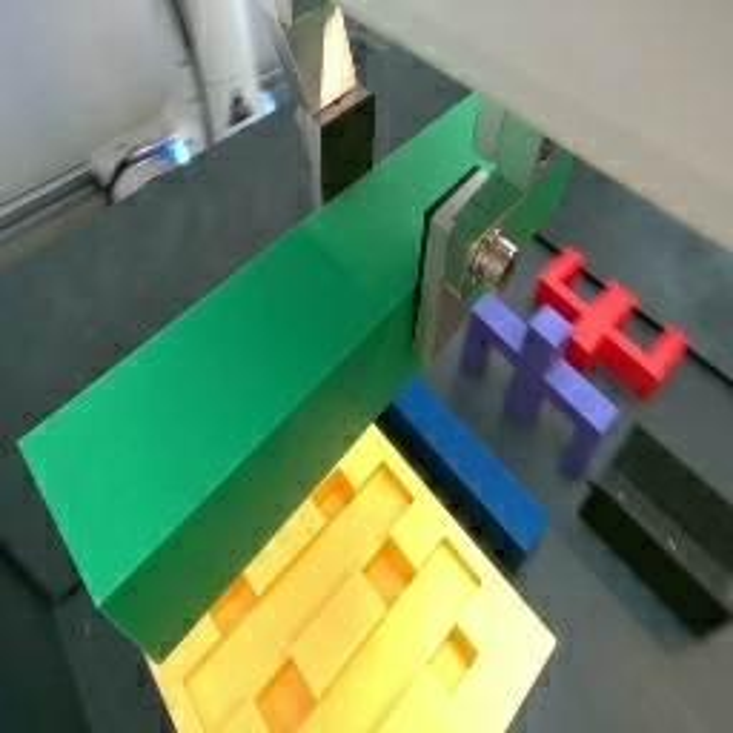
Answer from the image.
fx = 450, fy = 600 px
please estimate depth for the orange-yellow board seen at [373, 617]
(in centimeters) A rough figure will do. roughly 34 cm
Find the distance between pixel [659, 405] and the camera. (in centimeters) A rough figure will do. roughly 49 cm
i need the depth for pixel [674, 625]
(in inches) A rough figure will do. roughly 15 in
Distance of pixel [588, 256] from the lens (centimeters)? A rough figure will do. roughly 58 cm
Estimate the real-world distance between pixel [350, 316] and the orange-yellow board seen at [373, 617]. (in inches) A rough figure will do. roughly 11 in
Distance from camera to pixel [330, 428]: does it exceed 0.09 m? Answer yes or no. yes
